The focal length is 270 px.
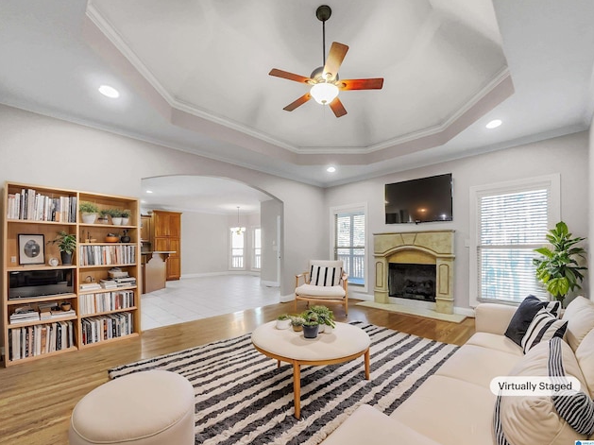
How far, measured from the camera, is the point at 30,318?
9.27 feet

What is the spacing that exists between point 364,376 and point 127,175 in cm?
373

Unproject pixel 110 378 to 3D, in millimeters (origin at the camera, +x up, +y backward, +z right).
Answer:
(-1421, -2476, -1705)

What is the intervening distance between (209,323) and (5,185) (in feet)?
9.43

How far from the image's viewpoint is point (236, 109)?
376 centimetres

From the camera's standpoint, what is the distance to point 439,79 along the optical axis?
3247 millimetres

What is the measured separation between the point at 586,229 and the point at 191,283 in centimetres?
880

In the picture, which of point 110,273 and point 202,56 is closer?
point 202,56

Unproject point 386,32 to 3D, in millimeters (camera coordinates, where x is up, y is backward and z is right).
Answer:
(1870, -2682, 885)

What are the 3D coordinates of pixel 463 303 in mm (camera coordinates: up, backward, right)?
(-1342, -4494, 2748)

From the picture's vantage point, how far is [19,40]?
2076 mm

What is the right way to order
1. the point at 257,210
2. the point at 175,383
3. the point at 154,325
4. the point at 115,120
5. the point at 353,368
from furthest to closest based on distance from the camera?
the point at 257,210, the point at 154,325, the point at 115,120, the point at 353,368, the point at 175,383

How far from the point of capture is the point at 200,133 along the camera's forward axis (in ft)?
12.1

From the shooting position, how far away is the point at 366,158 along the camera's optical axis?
5.08 metres

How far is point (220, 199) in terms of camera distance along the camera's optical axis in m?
8.65

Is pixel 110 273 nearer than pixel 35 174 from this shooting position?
No

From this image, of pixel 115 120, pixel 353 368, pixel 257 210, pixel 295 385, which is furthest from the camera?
pixel 257 210

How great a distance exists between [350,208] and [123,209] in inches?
170

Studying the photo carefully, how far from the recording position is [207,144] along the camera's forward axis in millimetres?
4024

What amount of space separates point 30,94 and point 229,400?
11.6 feet

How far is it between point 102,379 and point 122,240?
1792mm

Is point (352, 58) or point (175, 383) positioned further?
point (352, 58)

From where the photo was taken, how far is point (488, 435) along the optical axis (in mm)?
1171
